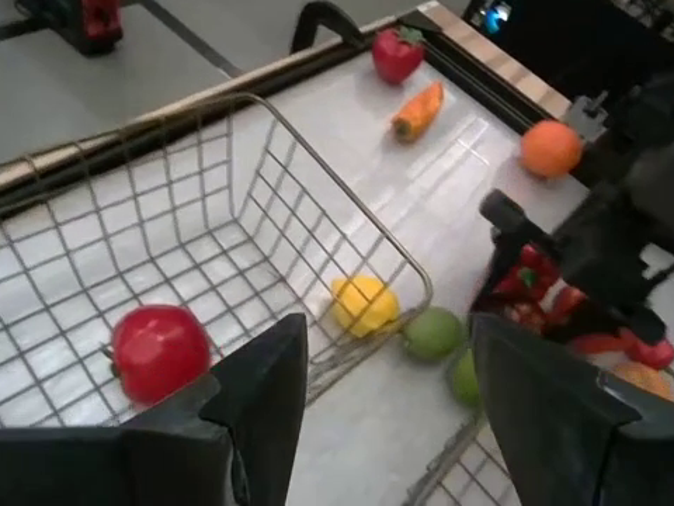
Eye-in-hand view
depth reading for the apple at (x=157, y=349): 30 centimeters
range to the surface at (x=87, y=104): 164 centimeters
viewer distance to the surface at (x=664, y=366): 47 centimeters
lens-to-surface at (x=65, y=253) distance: 35 centimeters
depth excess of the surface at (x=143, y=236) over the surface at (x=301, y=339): 31 centimeters
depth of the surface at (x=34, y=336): 34 centimeters
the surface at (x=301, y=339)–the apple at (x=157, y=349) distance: 23 centimeters
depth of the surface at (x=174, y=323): 31 centimeters
